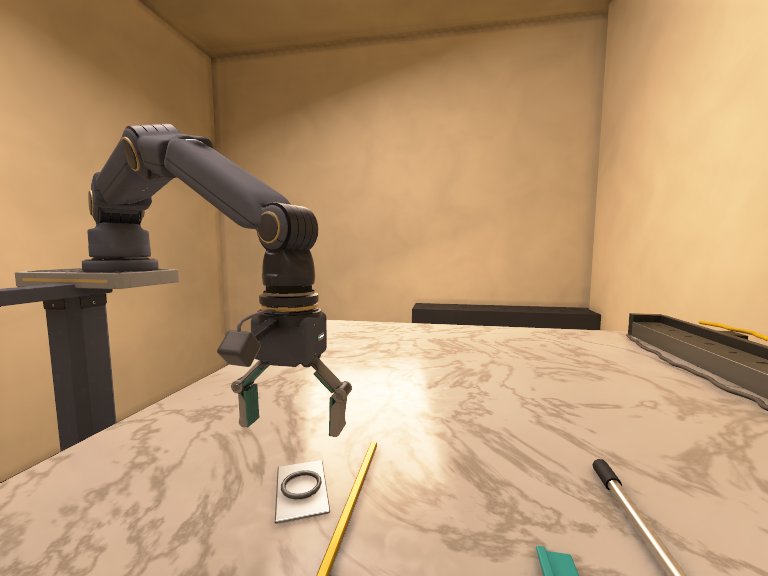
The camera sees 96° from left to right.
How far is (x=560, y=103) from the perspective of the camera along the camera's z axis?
94.65 inches

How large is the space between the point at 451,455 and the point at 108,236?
76.5cm

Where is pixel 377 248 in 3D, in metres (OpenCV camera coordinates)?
(-0.052, -0.314, 2.752)

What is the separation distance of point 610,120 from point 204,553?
2756 mm

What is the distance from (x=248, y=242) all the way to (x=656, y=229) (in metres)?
2.785

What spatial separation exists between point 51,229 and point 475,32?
2860 millimetres

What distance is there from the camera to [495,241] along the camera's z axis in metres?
2.581

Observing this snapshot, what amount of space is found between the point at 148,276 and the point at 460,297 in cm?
223.0

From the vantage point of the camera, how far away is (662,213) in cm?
161.6

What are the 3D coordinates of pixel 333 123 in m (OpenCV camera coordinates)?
(-0.396, -1.289, 2.711)

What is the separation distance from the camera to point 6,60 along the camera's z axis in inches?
60.66

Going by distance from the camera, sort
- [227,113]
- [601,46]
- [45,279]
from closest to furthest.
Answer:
1. [45,279]
2. [601,46]
3. [227,113]

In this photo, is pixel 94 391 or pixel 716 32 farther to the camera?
pixel 716 32

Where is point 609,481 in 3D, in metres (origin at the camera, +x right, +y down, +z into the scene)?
(0.277, 0.238, 0.425)

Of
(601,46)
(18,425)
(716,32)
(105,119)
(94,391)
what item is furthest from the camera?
(601,46)

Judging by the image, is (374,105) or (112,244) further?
(374,105)

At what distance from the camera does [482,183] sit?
255.4cm

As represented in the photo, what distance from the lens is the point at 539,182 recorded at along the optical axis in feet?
8.144

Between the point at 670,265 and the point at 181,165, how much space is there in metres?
1.903

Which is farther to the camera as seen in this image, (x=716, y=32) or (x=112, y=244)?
(x=716, y=32)

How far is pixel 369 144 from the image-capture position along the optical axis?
2677mm

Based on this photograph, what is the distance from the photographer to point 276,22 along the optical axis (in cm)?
239.1

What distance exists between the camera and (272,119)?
9.182 ft
